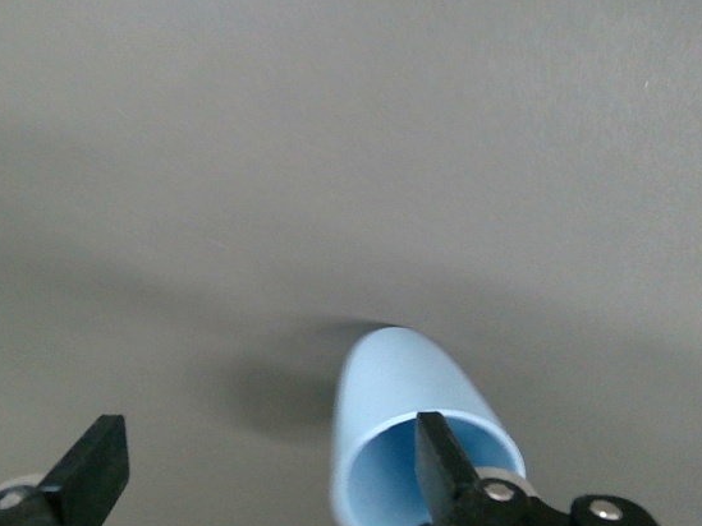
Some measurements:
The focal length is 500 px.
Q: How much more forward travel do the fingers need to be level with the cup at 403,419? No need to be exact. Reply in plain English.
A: 31 millimeters or so.
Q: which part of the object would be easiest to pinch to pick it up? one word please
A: rim
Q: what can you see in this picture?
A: there's a light blue cup, a plain grey surface and two black gripper fingers with metal screws.
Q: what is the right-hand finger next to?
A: it's right at the open end of the light blue cup.
